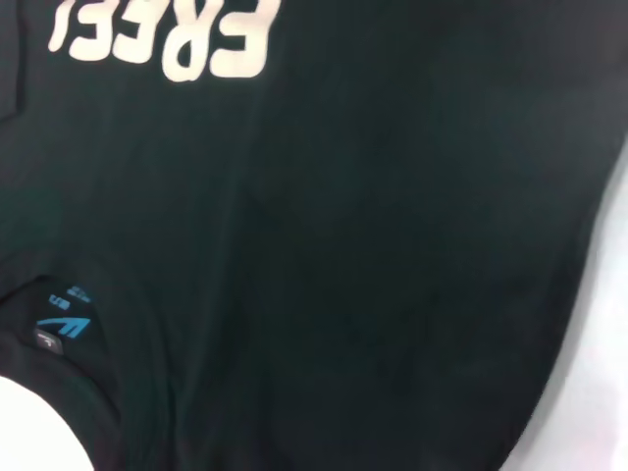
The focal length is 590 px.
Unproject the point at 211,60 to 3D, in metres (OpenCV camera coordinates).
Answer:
(-0.056, -0.091, 0.307)

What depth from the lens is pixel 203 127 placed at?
0.300m

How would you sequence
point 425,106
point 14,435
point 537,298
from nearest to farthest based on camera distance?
point 537,298 < point 425,106 < point 14,435

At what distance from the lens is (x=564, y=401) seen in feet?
0.661

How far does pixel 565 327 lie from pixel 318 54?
0.157 m

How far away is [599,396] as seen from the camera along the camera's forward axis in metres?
0.197

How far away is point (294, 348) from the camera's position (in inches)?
9.98

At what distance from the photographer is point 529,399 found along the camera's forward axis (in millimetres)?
206

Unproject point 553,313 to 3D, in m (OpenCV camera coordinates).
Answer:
(0.080, 0.026, 0.206)

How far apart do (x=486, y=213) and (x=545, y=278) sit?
0.031 meters

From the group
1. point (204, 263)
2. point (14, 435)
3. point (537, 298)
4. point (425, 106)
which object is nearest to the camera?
point (537, 298)

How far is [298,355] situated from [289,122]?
10.5 centimetres

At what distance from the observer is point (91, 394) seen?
0.301 m

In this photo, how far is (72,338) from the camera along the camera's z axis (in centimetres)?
31.3

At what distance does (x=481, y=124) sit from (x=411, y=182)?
34 millimetres

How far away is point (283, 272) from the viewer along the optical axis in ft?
0.859

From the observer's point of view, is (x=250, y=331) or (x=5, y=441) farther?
(x=5, y=441)

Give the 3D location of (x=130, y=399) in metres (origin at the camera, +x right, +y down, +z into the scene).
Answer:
(-0.092, 0.078, 0.289)

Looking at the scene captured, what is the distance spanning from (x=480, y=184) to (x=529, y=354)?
2.51 inches

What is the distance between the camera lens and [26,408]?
32.7cm

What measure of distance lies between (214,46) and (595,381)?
23.2 cm

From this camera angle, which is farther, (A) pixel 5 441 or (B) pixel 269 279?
(A) pixel 5 441

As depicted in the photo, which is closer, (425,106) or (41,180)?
(425,106)
